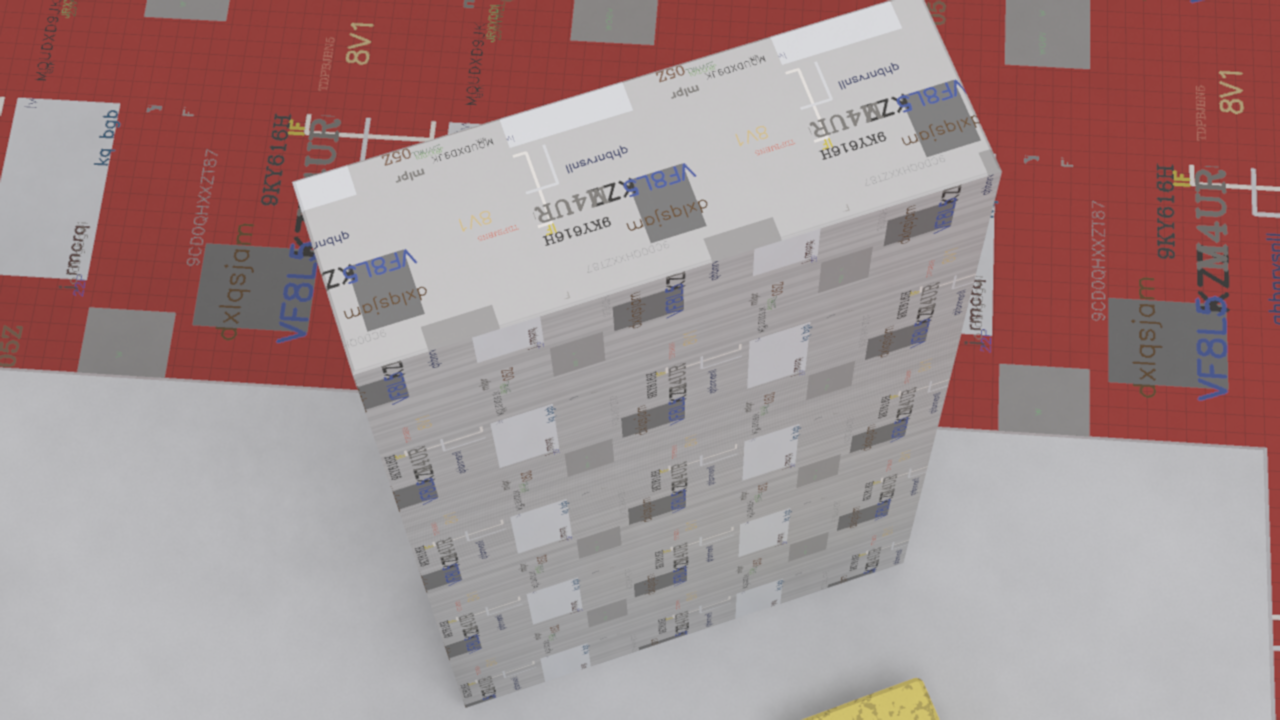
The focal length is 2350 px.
1. Give me the depth of the box located at column 663, row 337. (Unit: cm) Just the number.
64.3
2. Need the farther of the spot at pixel column 870, row 715 and the spot at pixel column 165, row 210 from the camera.
spot at pixel column 165, row 210
3. Tell me how far it is between the box located at column 663, row 337 and the spot at pixel column 165, row 210. (Unit: cm) Just the number.
133.7
4. I wonder if the spot at pixel column 435, row 192 is further away from the camera than the spot at pixel column 118, row 606.
No.
5. From the viewpoint of this shot, is the spot at pixel column 923, row 100 under 40 cm away?
No.
6. Give me the range from the camera to the spot at pixel column 812, row 225. (Unit: cm) Just the number.
61.3
7. What's the camera depth reading for the spot at pixel column 471, row 255 (cm)? Just the number.
61.1
